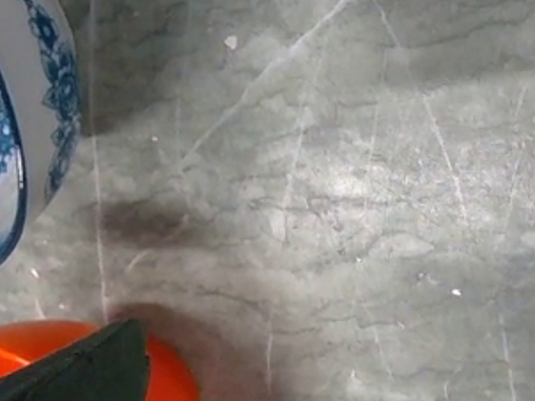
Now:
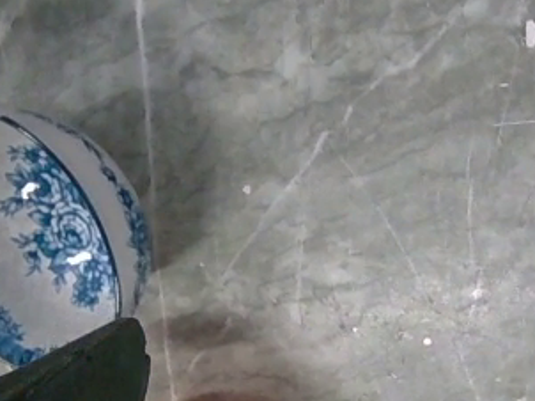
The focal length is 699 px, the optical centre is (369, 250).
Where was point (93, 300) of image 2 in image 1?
out of view
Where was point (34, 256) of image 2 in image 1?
out of view
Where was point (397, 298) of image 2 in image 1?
[427, 230]
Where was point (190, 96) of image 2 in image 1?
out of view
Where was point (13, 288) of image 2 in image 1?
out of view
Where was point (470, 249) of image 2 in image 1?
out of view
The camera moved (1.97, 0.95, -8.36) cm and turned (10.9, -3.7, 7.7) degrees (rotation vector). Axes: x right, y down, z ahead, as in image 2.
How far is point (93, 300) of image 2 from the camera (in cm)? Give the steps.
In image 1: out of view, so can't triangulate
Estimated depth ≈ 32.2 cm
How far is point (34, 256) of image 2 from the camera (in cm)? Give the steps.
In image 1: out of view, so can't triangulate
Estimated depth ≈ 32.9 cm
